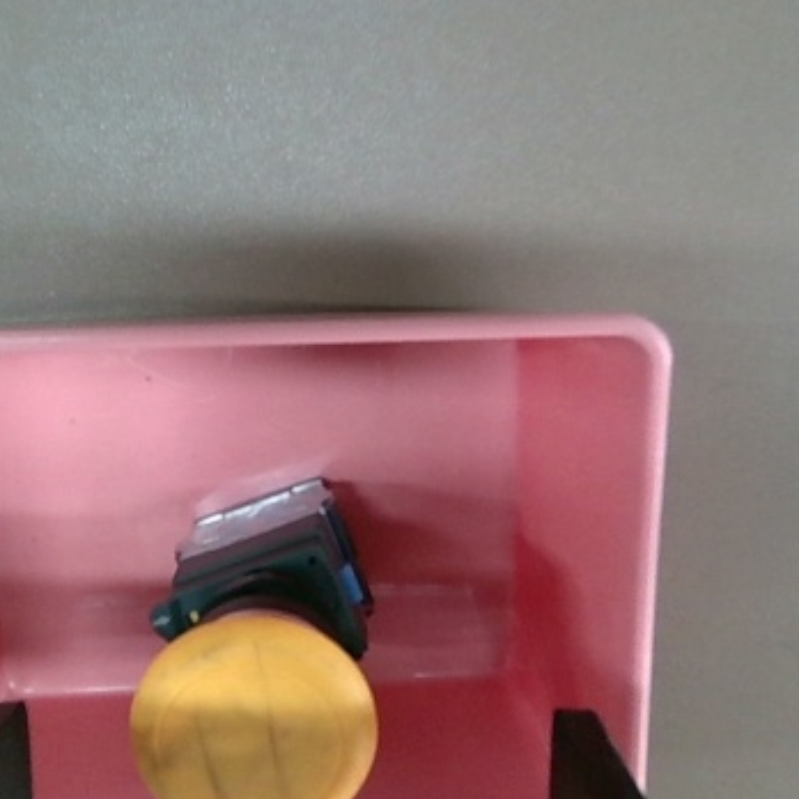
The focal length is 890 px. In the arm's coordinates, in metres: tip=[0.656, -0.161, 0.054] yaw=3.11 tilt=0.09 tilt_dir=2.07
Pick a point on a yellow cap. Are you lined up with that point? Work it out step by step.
Yellow cap: at (251, 712)
Where the gripper would land: (298, 731)
Offset right in the image: about -0.007 m
Offset up in the image: about 0.019 m
Image right, in the arm's axes = (cos(yaw), sin(yaw)) = (cos(3.11), sin(3.11)) = (-1.000, 0.032)
Image up, in the arm's axes = (-sin(yaw), cos(yaw)) = (-0.032, -1.000)
Move = offset right * image right + offset up * image up = -0.007 * (-1.000, 0.032) + 0.019 * (-0.032, -1.000) = (0.006, -0.019) m
Target = tip + move = (0.656, -0.161) + (0.006, -0.019) = (0.662, -0.180) m
Length of the move = sqrt(0.006^2 + (-0.019)^2) = 0.01992 m
Lined up (within 0.02 m)? 0.01992 < 0.02, so yes
